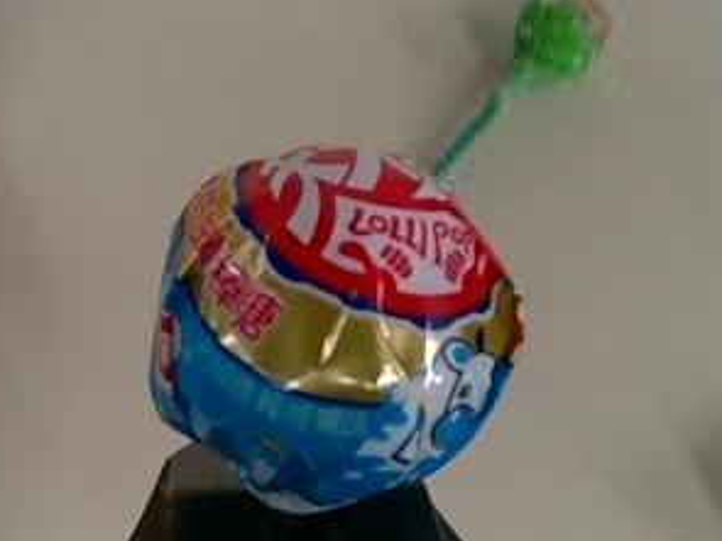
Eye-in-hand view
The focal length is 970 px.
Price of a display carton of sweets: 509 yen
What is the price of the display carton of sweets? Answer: The display carton of sweets costs 509 yen.
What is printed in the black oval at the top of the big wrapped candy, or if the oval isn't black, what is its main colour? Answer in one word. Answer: Red
Need the farther of the blue lollipop at 338,326 and pixel 659,439 from the camera. Answer: Pixel 659,439 is more distant.
Please compute the straight-line distance between pixel 192,390 and pixel 192,226. Answer: Somewhere around 14 millimetres.
how far is the blue lollipop at 338,326 from pixel 456,331 in real life Answer: 9 millimetres or so.
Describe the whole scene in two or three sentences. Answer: A large, round candy in a shiny, colourful printed wrapper fills the middle of the view, just above dark gripper parts at the bottom edge. Behind it, a smaller green lollipop with a green stick lies on a plain, pale surface.
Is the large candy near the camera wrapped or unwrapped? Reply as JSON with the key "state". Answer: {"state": "wrapped"}
Distance of pixel 199,211 from the lens? Answer: It's 77 millimetres away.
